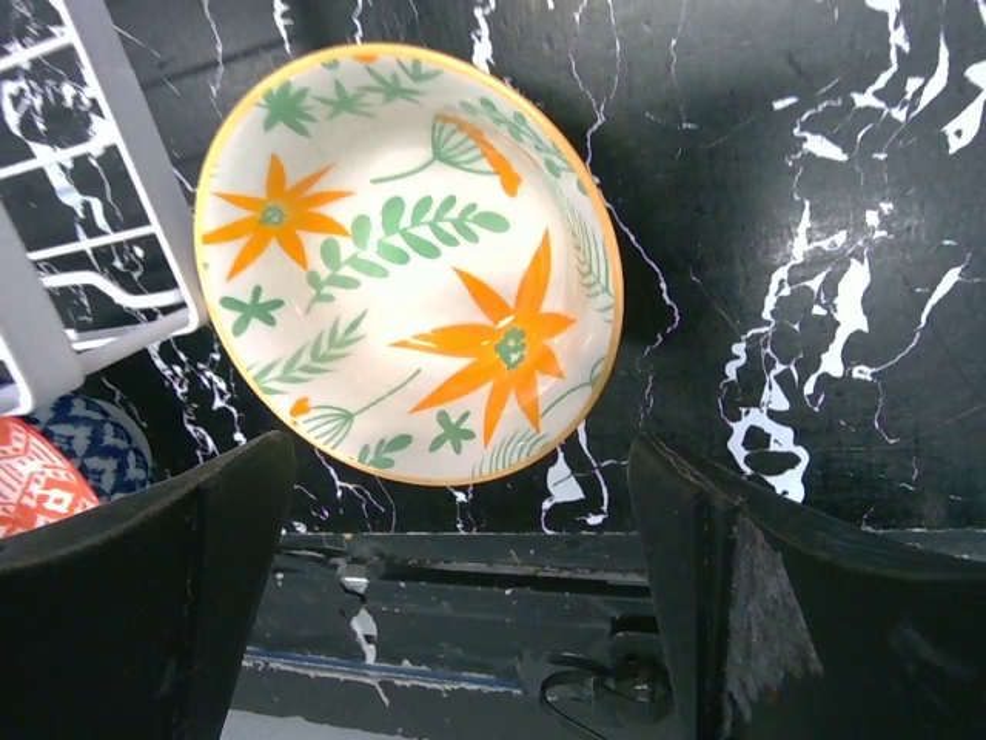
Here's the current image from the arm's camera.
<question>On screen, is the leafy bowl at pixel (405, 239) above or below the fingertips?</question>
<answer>above</answer>
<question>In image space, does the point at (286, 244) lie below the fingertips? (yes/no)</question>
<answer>no</answer>
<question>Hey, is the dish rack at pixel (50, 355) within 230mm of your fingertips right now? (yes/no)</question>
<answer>yes</answer>
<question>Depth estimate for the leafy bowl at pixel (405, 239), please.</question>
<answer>201mm</answer>
